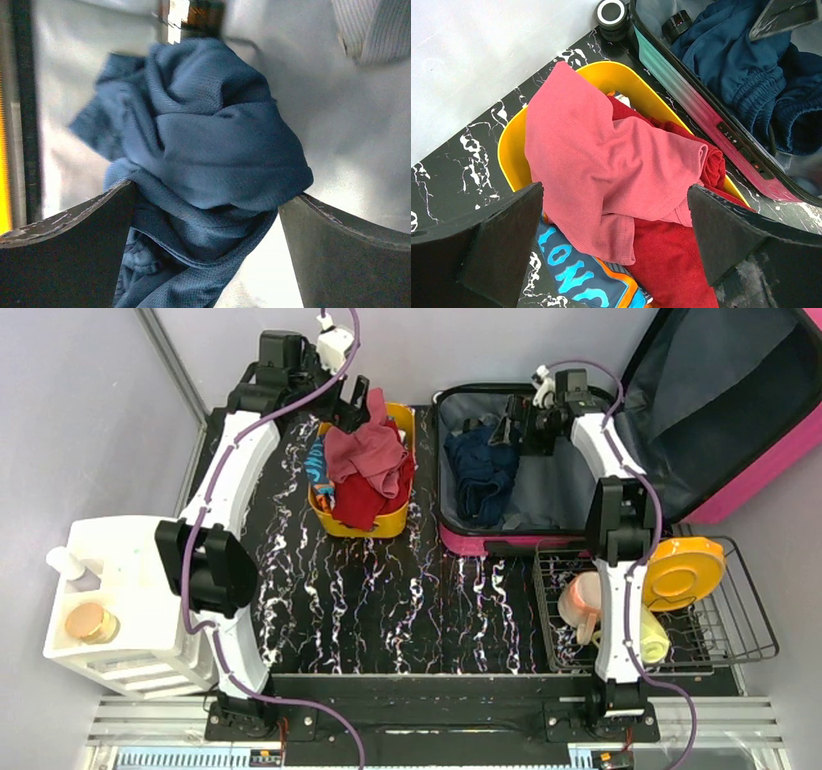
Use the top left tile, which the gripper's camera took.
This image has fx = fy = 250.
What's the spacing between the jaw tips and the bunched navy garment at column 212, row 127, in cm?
4.9 centimetres

